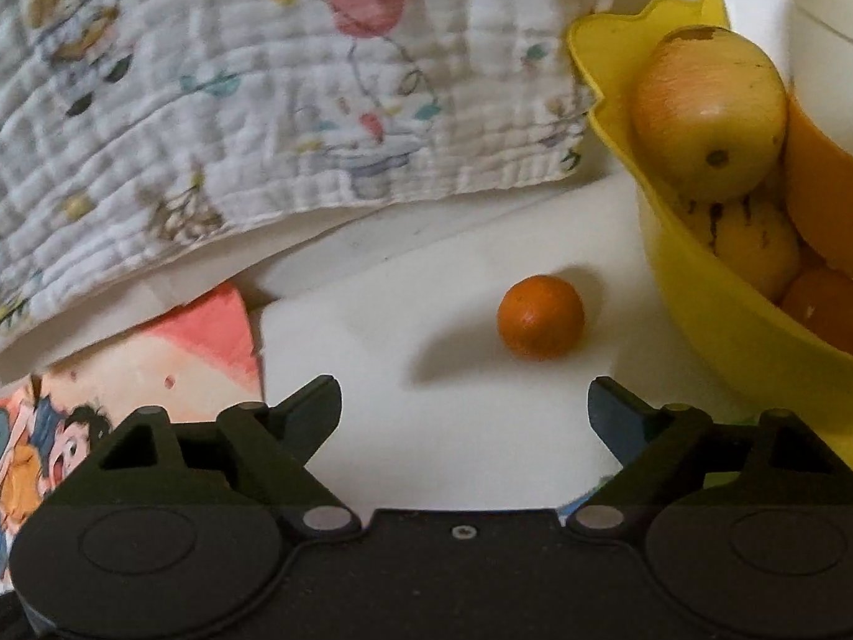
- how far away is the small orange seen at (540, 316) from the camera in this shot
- Somewhere near 17.3 centimetres.
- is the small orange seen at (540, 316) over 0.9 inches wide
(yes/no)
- Yes
